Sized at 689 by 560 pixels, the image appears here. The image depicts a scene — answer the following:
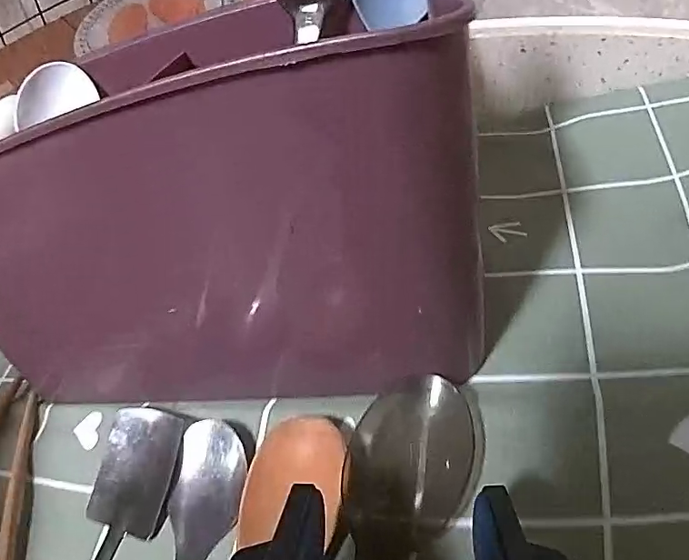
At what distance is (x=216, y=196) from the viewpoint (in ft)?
0.427

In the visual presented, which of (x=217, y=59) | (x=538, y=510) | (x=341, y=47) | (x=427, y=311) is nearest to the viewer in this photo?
(x=341, y=47)

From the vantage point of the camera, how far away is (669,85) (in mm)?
233

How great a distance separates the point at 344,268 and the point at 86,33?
269 mm

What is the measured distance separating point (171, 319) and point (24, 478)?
9.5 centimetres

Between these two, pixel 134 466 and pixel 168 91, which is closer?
pixel 168 91

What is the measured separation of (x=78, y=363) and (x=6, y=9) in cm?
26.8

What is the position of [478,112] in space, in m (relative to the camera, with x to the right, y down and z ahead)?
(0.067, -0.088, 0.275)

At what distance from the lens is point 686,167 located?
0.658ft

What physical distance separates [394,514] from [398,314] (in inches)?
2.10

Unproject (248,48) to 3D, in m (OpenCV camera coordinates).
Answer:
(-0.033, -0.079, 0.177)

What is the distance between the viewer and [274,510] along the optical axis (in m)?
0.138

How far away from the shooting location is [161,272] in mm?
147

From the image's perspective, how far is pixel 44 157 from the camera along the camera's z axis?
125mm

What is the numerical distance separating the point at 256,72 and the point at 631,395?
130 mm

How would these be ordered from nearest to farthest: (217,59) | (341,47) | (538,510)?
1. (341,47)
2. (538,510)
3. (217,59)

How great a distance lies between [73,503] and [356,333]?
113 mm

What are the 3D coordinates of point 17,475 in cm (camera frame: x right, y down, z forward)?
(-12.5, 6.8, 17.4)

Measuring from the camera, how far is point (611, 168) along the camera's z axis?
220 mm

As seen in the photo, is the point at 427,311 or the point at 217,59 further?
the point at 217,59

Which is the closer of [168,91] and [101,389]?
[168,91]

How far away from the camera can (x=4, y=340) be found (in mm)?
176

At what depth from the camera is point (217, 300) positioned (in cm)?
15.2
